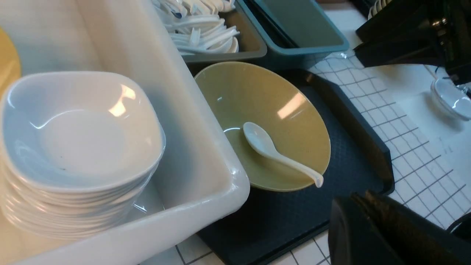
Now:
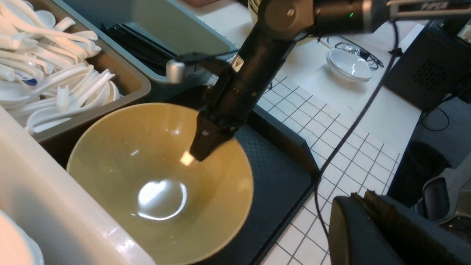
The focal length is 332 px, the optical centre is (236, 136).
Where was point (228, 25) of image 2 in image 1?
[342, 26]
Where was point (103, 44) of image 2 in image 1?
[237, 5]
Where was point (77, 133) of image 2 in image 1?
[200, 67]
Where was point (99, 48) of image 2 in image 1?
[234, 6]
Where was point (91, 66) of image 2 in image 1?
[222, 20]
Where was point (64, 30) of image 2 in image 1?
out of view
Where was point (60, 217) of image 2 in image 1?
[183, 119]
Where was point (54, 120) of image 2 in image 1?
[183, 51]
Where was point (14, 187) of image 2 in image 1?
[149, 88]
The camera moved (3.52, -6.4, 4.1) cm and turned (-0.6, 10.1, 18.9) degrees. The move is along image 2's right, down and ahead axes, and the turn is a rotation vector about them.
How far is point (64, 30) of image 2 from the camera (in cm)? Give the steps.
In image 1: out of view, so can't triangulate
Depth by eye ≈ 55.7 cm
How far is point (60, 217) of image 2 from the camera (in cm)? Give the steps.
In image 1: (183, 119)
Lens distortion: small
Corrected for the turn = (183, 119) rotated by (0.6, -10.1, -18.9) degrees = (118, 144)
Shift in y = 144 - 217 = -73 px
Pixels from centre = 144 - 136 = 8 px
Depth = (focal length · move down - pixels from centre · move ahead) / shift = (332 · (-6.4) - 8 · 4.1) / (-73) = (-2124.8 - 32.8) / (-73) = -2157.6 / (-73) = 29.6 cm
